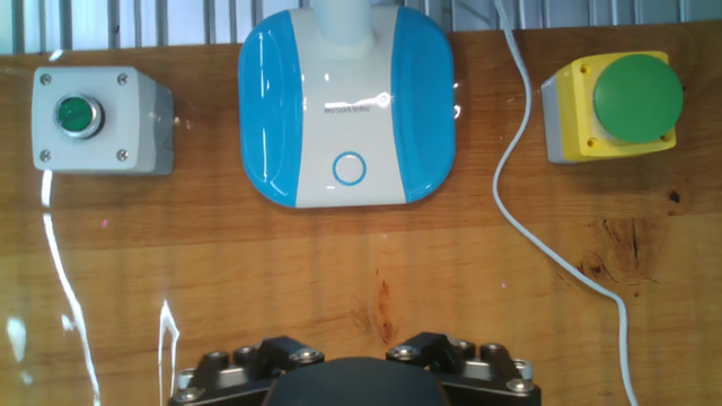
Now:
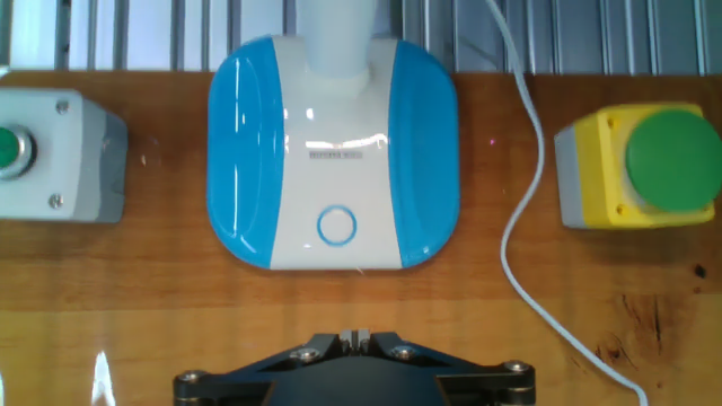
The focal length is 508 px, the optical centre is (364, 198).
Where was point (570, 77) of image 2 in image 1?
[555, 30]
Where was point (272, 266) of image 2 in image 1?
[297, 205]
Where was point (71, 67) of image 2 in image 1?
[122, 45]
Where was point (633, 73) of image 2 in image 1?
[615, 24]
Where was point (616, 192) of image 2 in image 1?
[587, 128]
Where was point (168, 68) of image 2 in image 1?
[203, 42]
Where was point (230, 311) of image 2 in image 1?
[266, 245]
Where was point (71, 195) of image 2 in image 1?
[134, 151]
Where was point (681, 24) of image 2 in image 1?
out of view
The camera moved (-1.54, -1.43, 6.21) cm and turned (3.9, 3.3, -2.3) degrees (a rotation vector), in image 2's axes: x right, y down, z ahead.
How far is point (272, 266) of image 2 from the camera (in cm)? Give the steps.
Match in image 1: (297, 205)
Lens distortion: small
With the camera's turn undone = (297, 205) rotated by (-3.9, -3.3, 2.3) degrees = (266, 237)
Shift in y = 237 - 266 = -29 px
Pixels from centre = 237 - 198 = 39 px
Depth = (focal length × move down - pixels from centre × move ahead) / shift = (508 × (-1.43) - 39 × 6.21) / (-29) = (-726.44 - 242.19) / (-29) = -968.63 / (-29) = 33.4 cm
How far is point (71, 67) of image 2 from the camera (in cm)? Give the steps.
Match in image 1: (122, 45)
Lens distortion: small
With the camera's turn undone = (122, 45) rotated by (-3.9, -3.3, 2.3) degrees = (96, 68)
Shift in x = 96 - 71 = 25 px
Pixels from centre = 96 - 364 = -268 px
Depth = (focal length × move right - pixels from centre × move ahead) / shift = (508 × (-1.54) - (-268) × 6.21) / 25 = (-782.32 - (-1664.28)) / 25 = 881.96 / 25 = 35.3 cm
